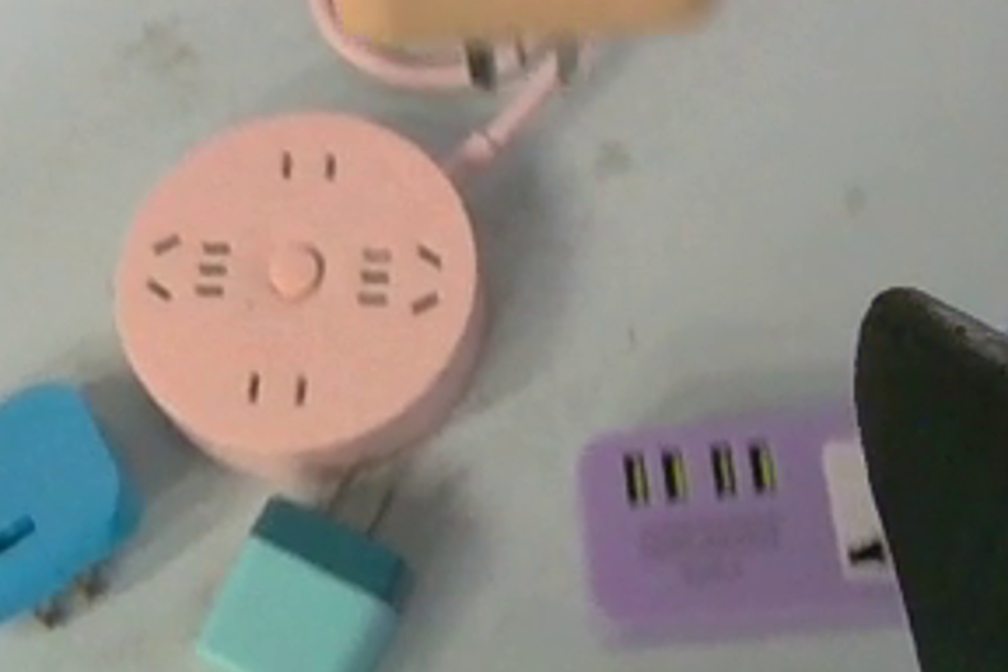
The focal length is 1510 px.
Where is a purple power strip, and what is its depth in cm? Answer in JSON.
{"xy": [733, 533], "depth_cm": 36.8}
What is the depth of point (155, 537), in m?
0.414
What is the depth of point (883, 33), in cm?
46.1
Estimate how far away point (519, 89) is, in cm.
46.6
